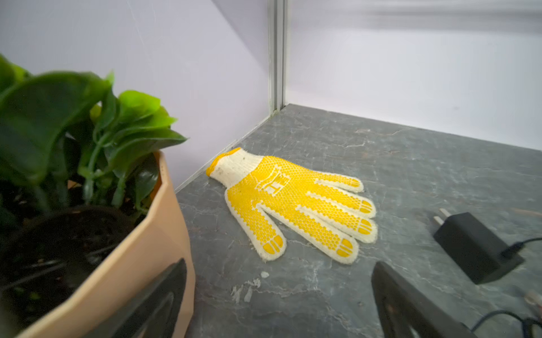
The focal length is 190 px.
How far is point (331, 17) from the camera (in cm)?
41.3
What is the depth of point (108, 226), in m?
0.091
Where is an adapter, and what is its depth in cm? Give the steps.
Location: (475, 246)
Edge pixels: (457, 263), (487, 228)
Size in pixels = √((487 - 457)² + (263 - 228)²) = 46 px
Actual size ≈ 4.1 cm
Depth = focal length × actual size / size in pixels = 190 × 4.1 / 46 = 16.9 cm
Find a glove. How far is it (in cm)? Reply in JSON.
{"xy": [293, 205], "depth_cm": 24.1}
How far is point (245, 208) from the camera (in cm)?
23.7
